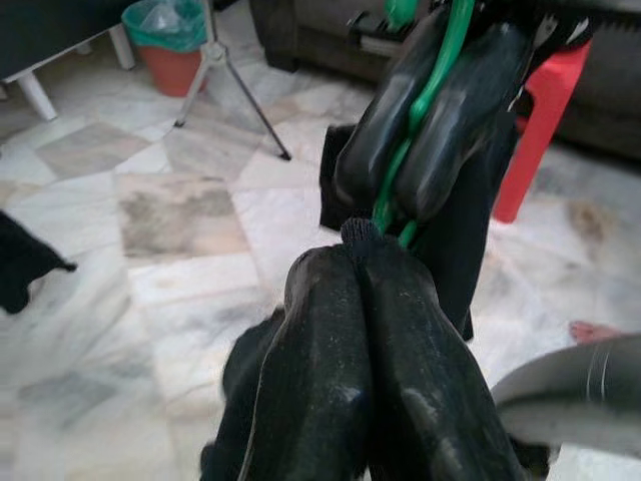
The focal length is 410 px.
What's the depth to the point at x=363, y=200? Approximately 4.4 inches
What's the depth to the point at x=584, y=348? Approximately 13.6 inches
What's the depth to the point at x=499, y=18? Approximately 4.9 inches
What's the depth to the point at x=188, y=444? Approximately 31.3 inches
